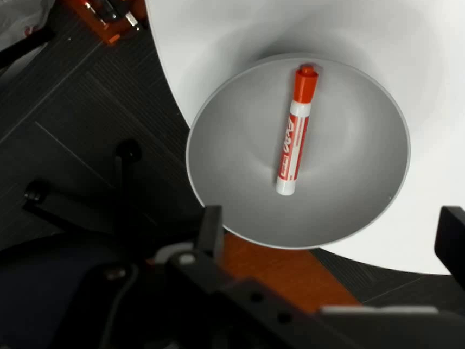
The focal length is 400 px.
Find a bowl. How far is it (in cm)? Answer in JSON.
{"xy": [337, 164], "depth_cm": 37.3}
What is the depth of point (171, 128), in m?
1.186
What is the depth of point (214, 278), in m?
0.103
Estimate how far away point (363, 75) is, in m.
0.267
